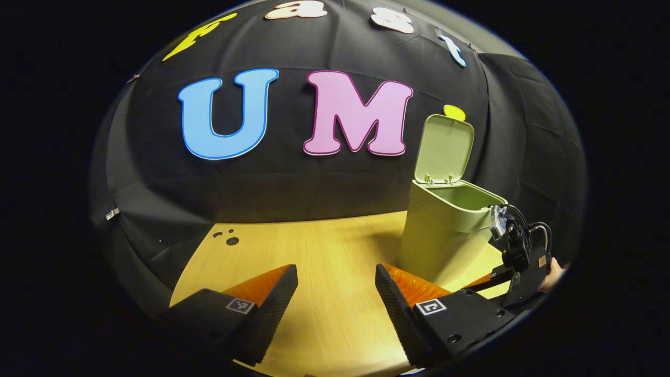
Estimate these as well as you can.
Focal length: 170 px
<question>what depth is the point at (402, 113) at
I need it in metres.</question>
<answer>0.481 m.</answer>
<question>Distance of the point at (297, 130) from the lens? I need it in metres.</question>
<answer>About 0.445 m.</answer>
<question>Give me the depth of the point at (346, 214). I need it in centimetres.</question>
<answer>65.2 cm or so.</answer>
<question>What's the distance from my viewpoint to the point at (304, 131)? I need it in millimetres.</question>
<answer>Looks like 451 mm.</answer>
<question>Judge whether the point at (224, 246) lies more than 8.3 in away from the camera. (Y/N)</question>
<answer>Y</answer>
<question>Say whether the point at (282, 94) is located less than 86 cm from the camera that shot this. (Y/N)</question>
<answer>Y</answer>
